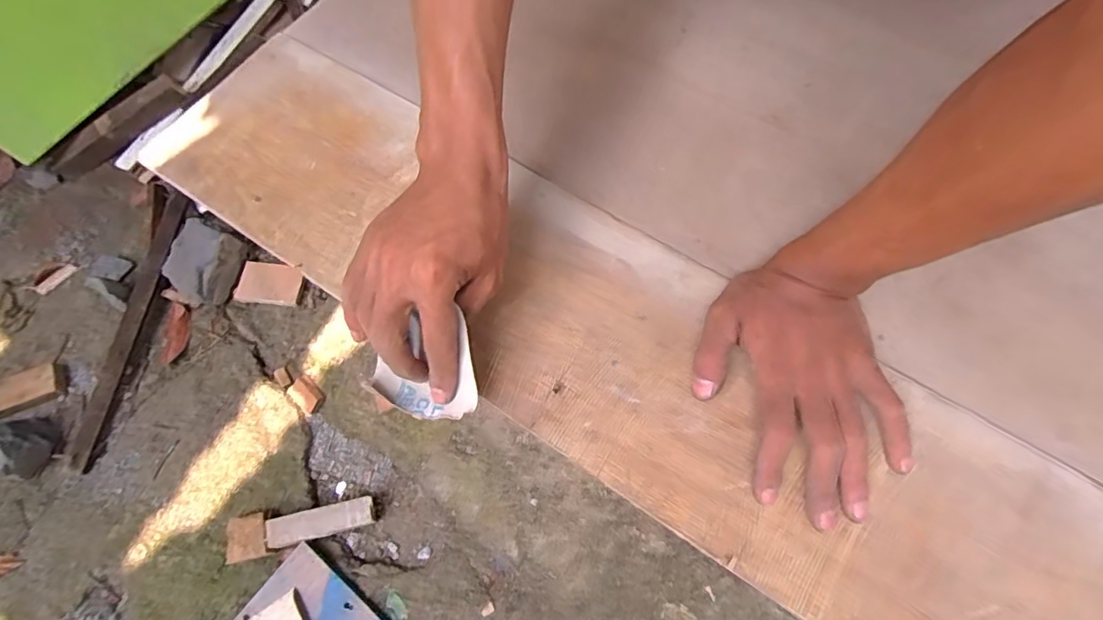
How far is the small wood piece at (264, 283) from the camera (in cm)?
101.7
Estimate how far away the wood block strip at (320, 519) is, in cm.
86.0
